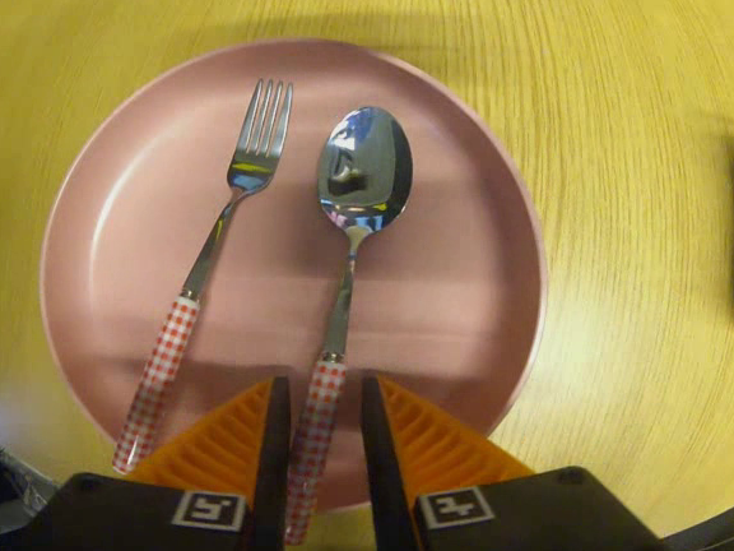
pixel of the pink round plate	(472, 285)
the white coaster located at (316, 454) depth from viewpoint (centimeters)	Not in frame
